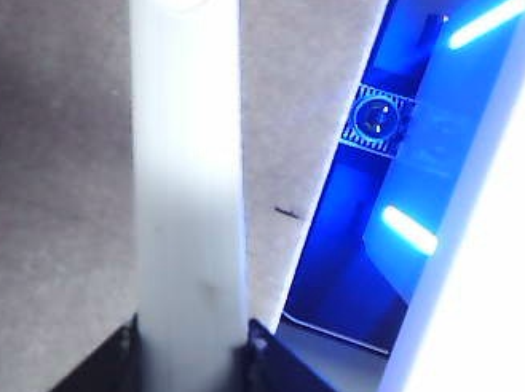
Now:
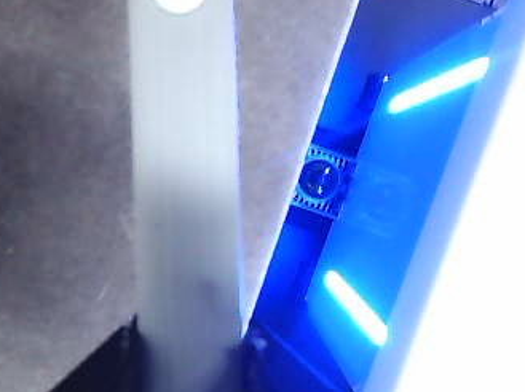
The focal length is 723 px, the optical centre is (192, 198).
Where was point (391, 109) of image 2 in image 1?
[452, 44]
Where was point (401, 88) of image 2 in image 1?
[459, 25]
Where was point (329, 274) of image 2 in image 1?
[388, 210]
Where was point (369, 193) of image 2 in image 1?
[428, 132]
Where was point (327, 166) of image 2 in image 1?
[386, 105]
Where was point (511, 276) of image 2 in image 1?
out of view
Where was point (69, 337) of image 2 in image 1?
hidden
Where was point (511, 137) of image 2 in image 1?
out of view
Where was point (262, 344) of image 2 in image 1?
on the gripper
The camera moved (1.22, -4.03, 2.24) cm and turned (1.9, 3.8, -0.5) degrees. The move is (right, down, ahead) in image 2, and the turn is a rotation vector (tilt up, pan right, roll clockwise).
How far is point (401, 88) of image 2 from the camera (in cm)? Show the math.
Match in image 1: (459, 25)
Lens distortion: small
With the camera's turn undone = (459, 25) rotated by (-1.9, -3.8, 0.5) degrees = (405, 56)
Parallax in y = 56 - 88 = -32 px
Pixels from centre = 56 - 198 = -142 px
Depth = (focal length * move down - pixels from centre * move ahead) / parallax = (723 * (-4.03) - (-142) * 2.24) / (-32) = (-2913.69 - (-318.08)) / (-32) = -2595.61 / (-32) = 81.1 cm
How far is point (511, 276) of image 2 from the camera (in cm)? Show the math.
Match in image 1: out of view, so can't triangulate
Depth by eye ≈ 22.6 cm
